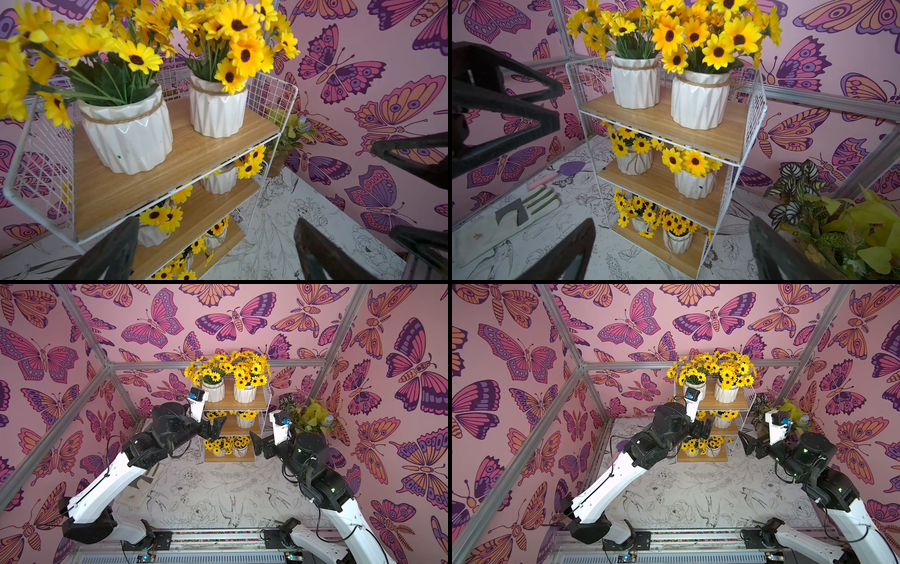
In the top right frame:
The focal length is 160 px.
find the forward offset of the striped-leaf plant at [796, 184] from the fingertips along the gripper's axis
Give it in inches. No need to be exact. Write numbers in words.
Nine inches
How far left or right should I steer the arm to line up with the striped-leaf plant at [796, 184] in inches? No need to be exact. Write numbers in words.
Twelve inches to the right
